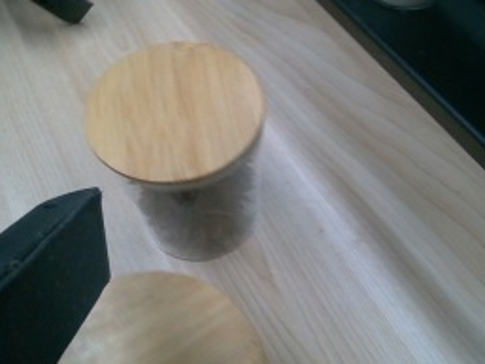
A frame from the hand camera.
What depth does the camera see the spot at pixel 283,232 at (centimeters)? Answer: 22.0 centimeters
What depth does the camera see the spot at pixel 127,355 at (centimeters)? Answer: 11.3 centimeters
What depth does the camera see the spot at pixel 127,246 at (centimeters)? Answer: 21.9 centimeters
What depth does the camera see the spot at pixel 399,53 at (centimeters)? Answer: 26.7 centimeters
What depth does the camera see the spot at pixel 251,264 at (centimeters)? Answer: 21.2 centimeters
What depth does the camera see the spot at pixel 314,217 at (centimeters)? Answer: 22.4 centimeters
